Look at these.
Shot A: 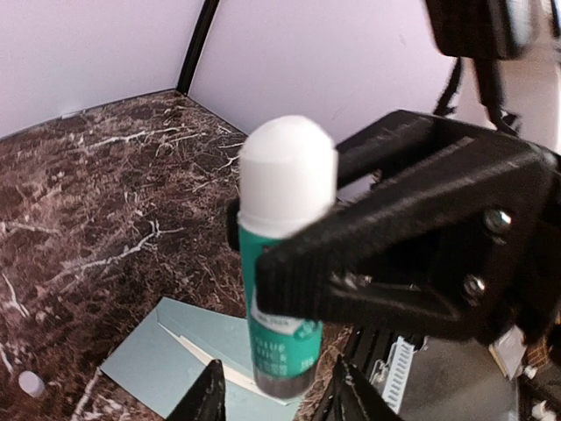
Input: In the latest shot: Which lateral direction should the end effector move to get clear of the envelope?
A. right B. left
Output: A.
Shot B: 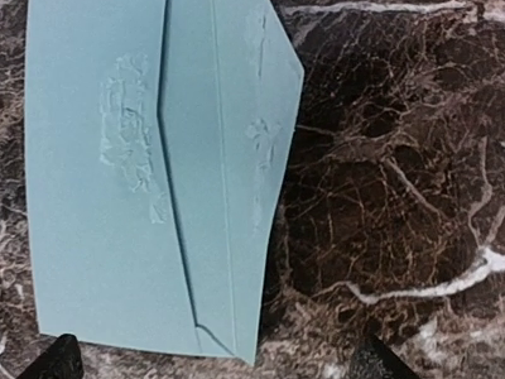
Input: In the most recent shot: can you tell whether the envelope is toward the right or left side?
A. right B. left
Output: B.
